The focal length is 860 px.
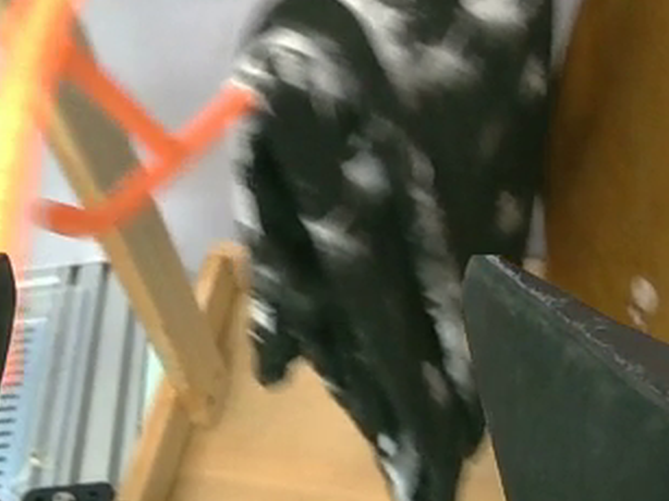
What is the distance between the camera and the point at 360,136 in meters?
0.264

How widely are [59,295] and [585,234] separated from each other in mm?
463

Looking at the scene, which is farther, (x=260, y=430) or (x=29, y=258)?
(x=29, y=258)

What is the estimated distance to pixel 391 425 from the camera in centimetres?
35.0

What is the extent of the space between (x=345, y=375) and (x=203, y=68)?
1.112 ft

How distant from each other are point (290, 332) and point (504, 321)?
0.193m

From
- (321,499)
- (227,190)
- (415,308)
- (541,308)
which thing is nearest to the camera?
(541,308)

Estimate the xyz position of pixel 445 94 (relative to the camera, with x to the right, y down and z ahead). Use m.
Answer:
(0.038, -0.055, 0.300)

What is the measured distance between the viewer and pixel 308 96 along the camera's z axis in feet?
0.803

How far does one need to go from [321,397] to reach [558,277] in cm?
21.3

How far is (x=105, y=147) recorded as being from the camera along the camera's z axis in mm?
432

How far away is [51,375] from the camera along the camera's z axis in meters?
0.682

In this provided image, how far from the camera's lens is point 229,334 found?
679mm

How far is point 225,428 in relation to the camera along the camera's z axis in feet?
2.067

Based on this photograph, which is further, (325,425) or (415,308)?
(325,425)

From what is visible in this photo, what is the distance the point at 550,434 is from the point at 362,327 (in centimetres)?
19.3

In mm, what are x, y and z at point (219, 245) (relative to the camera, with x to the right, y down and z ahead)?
(-94, -5, 685)

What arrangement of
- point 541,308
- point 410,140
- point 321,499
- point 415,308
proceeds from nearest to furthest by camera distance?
point 541,308 → point 410,140 → point 415,308 → point 321,499

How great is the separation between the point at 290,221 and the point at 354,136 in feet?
0.116

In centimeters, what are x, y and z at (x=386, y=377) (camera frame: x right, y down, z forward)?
(1.9, 4.7, 32.6)

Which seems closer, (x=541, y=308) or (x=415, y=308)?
(x=541, y=308)

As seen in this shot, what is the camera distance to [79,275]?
0.749 meters

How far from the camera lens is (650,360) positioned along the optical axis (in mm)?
101
